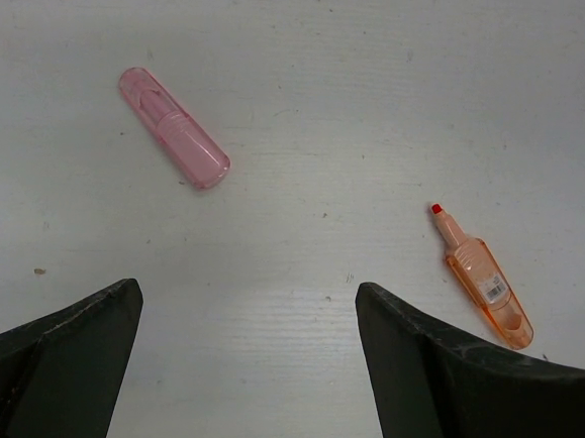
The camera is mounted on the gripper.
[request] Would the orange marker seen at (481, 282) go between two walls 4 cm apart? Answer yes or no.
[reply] Yes
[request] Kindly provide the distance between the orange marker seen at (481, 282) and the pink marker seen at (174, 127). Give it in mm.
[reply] Approx. 219 mm
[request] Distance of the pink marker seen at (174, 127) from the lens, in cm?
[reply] Approx. 23.8 cm
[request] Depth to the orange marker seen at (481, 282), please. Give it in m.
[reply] Approx. 0.258 m
